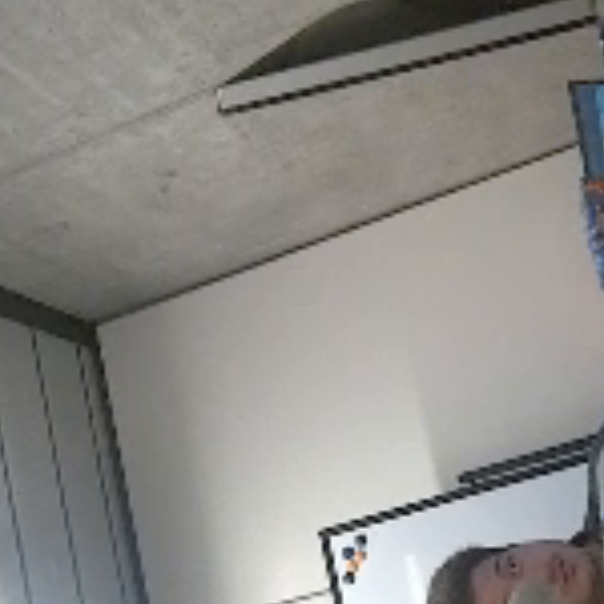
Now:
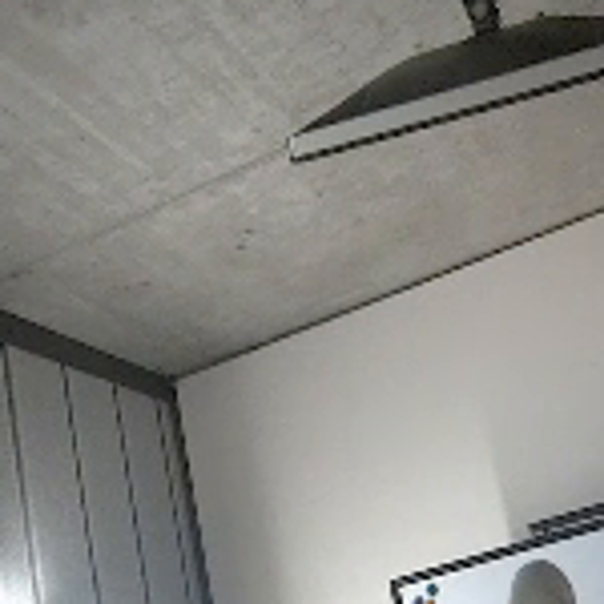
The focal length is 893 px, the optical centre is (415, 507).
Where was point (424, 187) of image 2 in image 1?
[353, 133]
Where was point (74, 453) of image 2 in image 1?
out of view
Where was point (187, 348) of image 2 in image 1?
[109, 292]
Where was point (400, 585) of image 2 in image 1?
[328, 536]
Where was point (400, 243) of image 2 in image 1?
[329, 189]
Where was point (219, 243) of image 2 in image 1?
[141, 185]
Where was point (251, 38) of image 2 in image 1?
out of view
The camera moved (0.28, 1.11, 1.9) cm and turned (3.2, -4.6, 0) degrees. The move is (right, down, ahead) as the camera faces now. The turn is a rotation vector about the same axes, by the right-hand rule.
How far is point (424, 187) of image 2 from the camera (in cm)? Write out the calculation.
Match in image 1: (353, 133)
Lens distortion: small, but non-square pixels can throw off triangulation
Depth ≈ 203.2 cm
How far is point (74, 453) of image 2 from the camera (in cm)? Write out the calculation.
Match in image 1: out of view, so can't triangulate
Depth ≈ 221.1 cm
